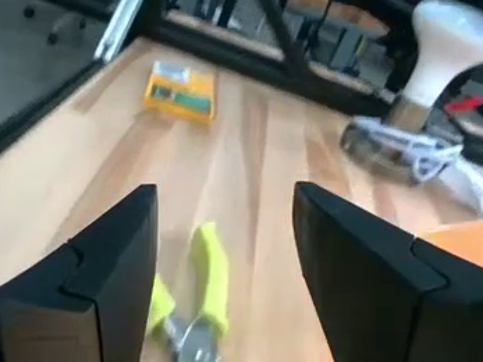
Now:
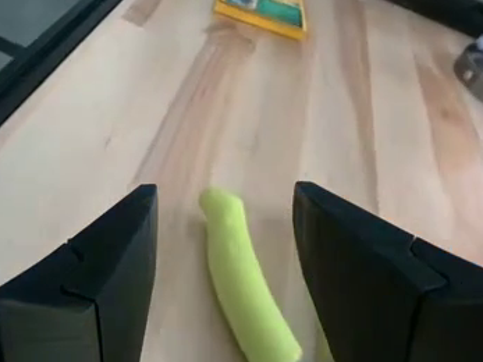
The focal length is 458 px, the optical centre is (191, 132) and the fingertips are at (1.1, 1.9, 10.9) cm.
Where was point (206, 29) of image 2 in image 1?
[134, 116]
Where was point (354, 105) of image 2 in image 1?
[247, 168]
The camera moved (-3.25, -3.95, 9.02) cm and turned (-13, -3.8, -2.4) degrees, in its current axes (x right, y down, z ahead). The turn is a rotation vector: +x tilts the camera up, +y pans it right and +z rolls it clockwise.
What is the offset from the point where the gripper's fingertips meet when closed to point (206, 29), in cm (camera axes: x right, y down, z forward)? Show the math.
Match in image 1: (134, 116)
Lens distortion: small
Corrected for the turn = (134, 116) rotated by (13, 3.8, 2.4) degrees = (166, 8)
Disparity in x = 166 - 206 = -40 px
Pixels from centre = 166 - 191 = -25 px
Depth = (focal length × move right - pixels from centre × move ahead) / disparity = (458 × (-3.25) - (-25) × 9.02) / (-40) = (-1488.5 - (-225.5)) / (-40) = -1263 / (-40) = 31.6 cm
Right of the camera = (x - centre x) × depth / focal length = (206 - 191) × 31.6 / 458 = 1.0 cm
Down from the camera = (y - centre y) × depth / focal length = (29 - 132) × 31.6 / 458 = -7.1 cm
Offset = (right, down, depth) - fingertips = (1.0, -7.1, 31.6) - (1.1, 1.9, 10.9) = (-0.1, -9.0, 20.7) cm
Between the fingers? no
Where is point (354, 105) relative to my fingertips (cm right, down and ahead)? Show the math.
Match in image 1: (247, 168)
Lens distortion: small
Corrected for the turn = (247, 168) rotated by (13, 3.8, 2.4) degrees = (279, 66)
Disparity in x = 279 - 354 = -75 px
Pixels from centre = 279 - 191 = 88 px
Depth = (focal length × move right - pixels from centre × move ahead) / disparity = (458 × (-3.25) - 88 × 9.02) / (-75) = (-1488.5 - 793.76) / (-75) = -2282.26 / (-75) = 30.4 cm
Right of the camera = (x - centre x) × depth / focal length = (354 - 191) × 30.4 / 458 = 10.8 cm
Down from the camera = (y - centre y) × depth / focal length = (105 - 132) × 30.4 / 458 = -1.8 cm
Offset = (right, down, depth) - fingertips = (10.8, -1.8, 30.4) - (1.1, 1.9, 10.9) = (9.7, -3.7, 19.5) cm
Between the fingers? no
